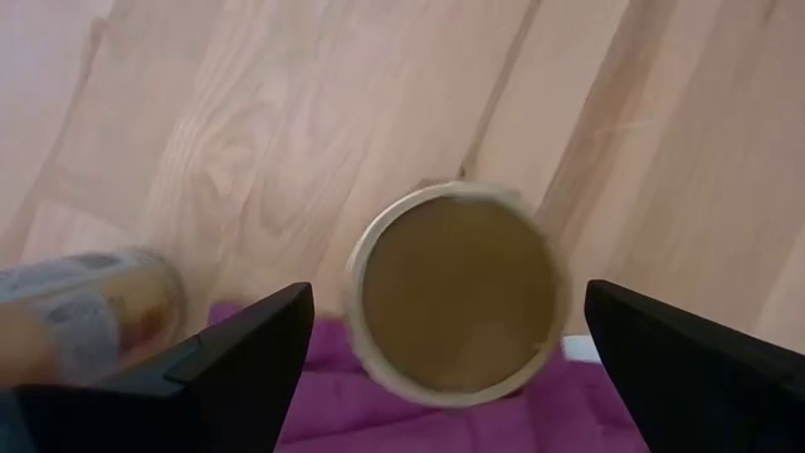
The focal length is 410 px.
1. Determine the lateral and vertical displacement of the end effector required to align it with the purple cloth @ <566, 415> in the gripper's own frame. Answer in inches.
Right by 2.6 inches and down by 3.7 inches
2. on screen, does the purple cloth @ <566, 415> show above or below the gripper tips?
Below
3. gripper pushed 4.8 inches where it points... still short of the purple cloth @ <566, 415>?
No
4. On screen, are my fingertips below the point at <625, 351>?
No
